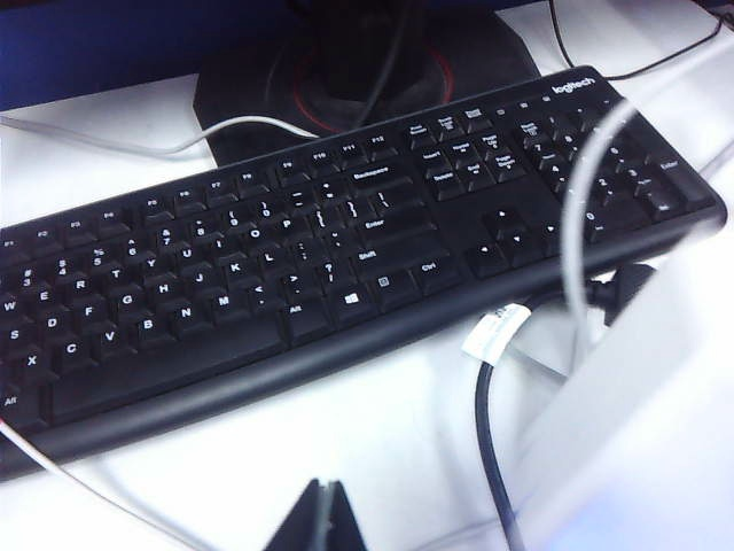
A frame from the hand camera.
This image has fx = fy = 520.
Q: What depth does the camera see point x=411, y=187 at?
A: 30.2 cm
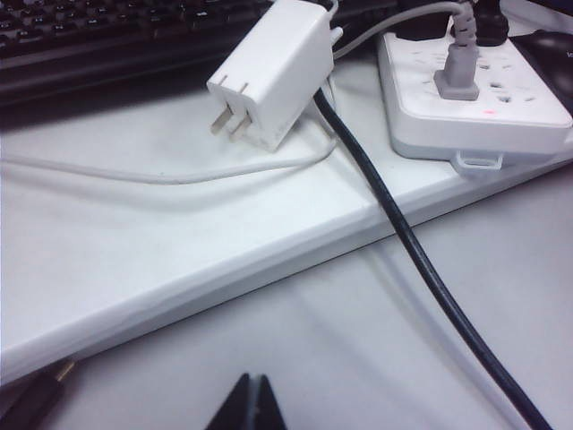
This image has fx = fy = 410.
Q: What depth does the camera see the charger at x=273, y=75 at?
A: 19.7 cm
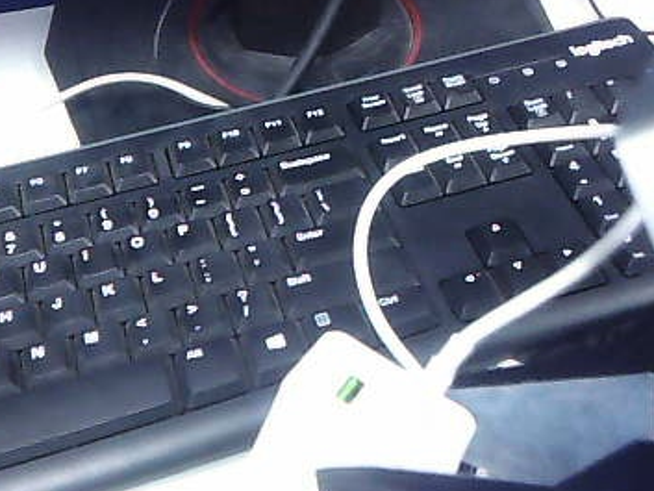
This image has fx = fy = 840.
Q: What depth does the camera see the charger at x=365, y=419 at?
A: 20.6 cm
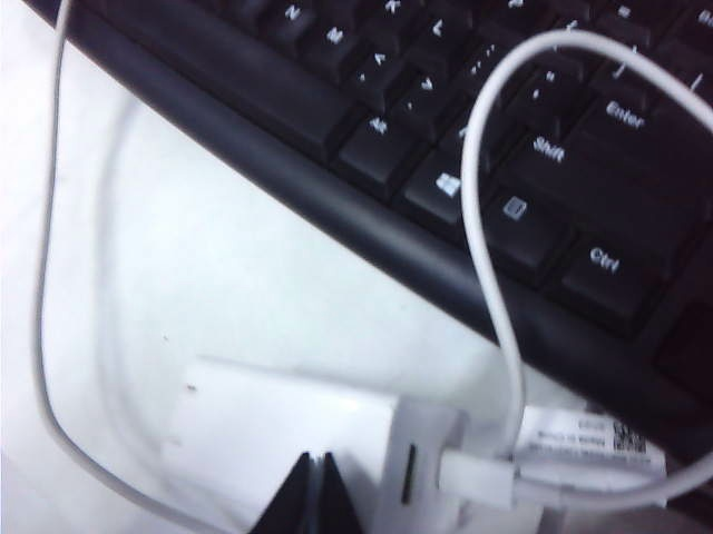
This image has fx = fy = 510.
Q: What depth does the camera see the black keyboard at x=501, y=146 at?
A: 13.9 cm
